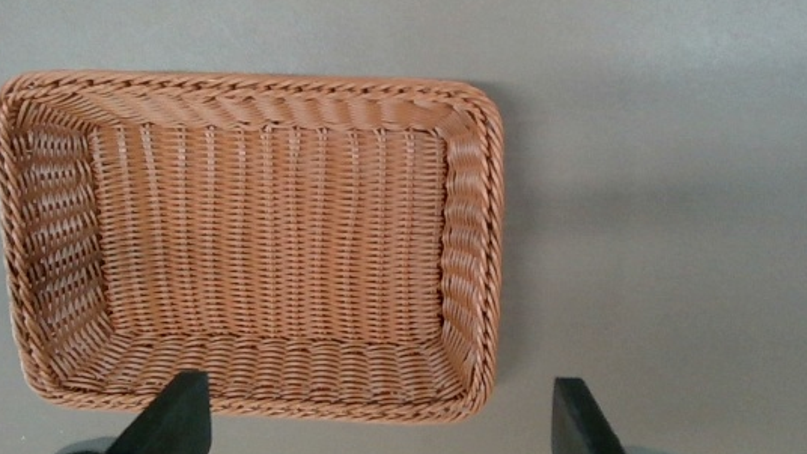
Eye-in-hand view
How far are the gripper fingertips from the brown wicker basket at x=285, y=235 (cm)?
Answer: 31.0 cm
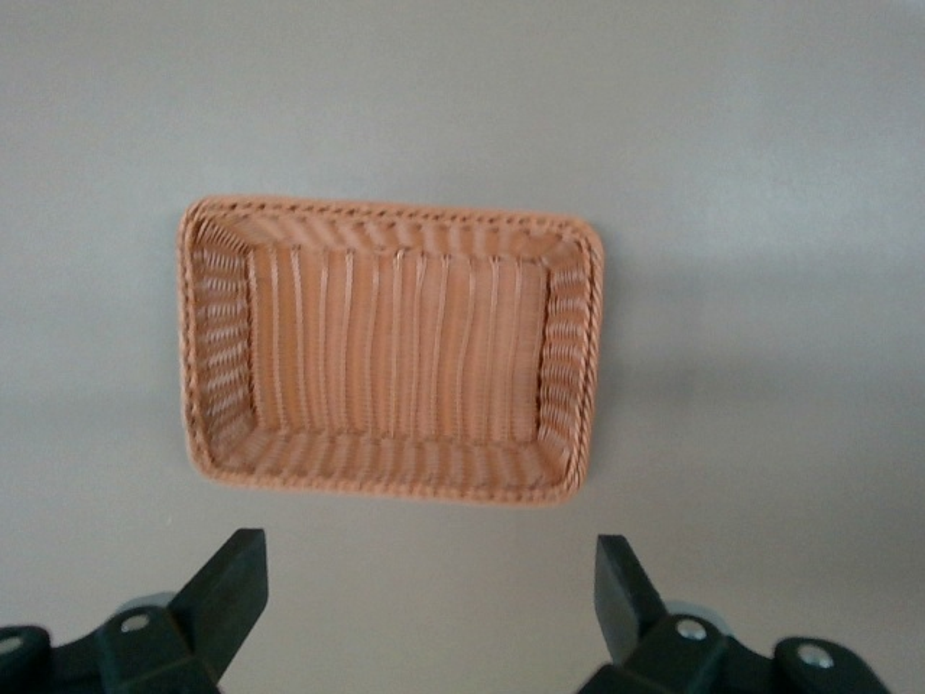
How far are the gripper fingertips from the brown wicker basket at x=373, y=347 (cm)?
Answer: 37.0 cm
